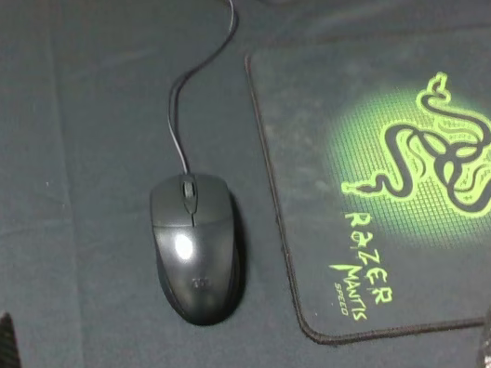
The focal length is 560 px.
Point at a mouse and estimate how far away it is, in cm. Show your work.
Location: (193, 222)
Edges: (187, 174), (204, 324)
Apparent span = √((204 − 187)² + (324 − 174)²) = 151 px
Actual span ≈ 10.9 cm
Distance = focal length × actual span ÷ apparent span = 560 × 10.9 ÷ 151 = 40.4 cm
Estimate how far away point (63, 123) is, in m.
0.461
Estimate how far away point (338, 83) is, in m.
0.481
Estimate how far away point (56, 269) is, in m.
0.397
